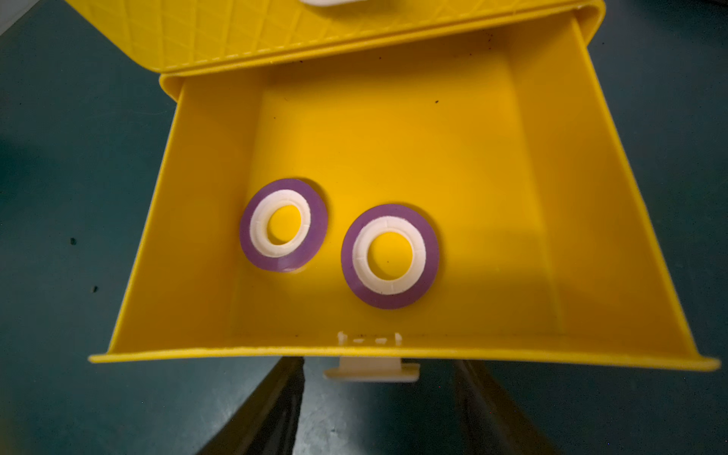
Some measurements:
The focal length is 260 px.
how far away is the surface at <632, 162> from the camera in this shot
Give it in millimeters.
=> 152 millimeters
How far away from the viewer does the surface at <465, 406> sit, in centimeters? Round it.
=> 8 centimeters
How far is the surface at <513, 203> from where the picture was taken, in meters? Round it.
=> 0.14 meters
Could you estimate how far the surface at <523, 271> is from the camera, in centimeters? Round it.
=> 13 centimeters
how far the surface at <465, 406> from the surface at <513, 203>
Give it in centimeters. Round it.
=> 10 centimeters
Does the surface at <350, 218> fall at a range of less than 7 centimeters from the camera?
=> no
